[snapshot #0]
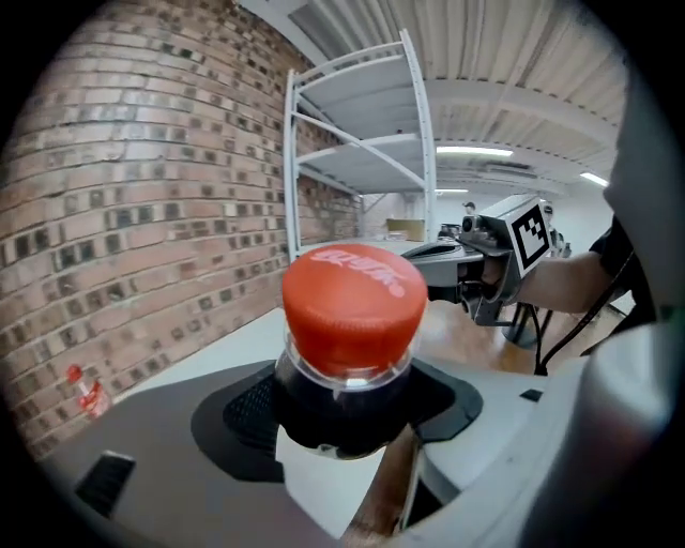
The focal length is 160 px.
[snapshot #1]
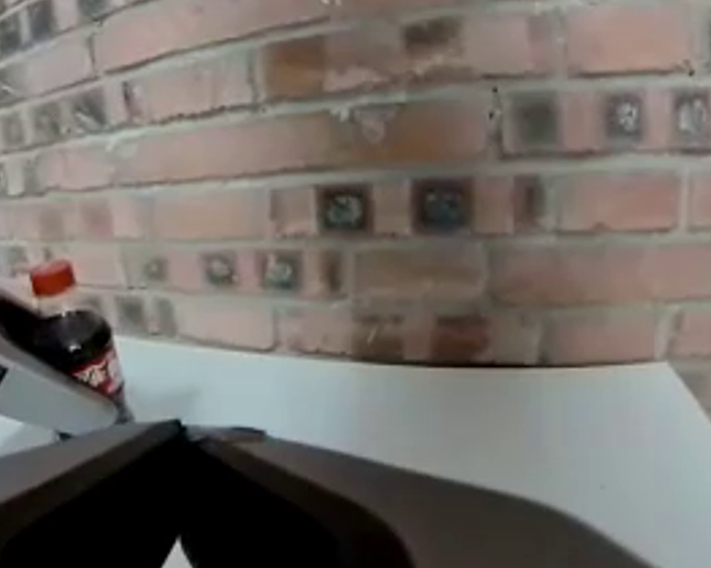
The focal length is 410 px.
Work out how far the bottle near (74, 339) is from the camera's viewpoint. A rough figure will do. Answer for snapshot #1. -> 213mm
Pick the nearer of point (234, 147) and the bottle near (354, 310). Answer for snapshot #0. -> the bottle near (354, 310)
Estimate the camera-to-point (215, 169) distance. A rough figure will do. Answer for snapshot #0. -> 413mm
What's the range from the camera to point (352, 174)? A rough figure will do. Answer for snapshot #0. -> 872mm
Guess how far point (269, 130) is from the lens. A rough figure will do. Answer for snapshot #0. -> 555mm
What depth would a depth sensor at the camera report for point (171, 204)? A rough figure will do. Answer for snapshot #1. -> 373mm
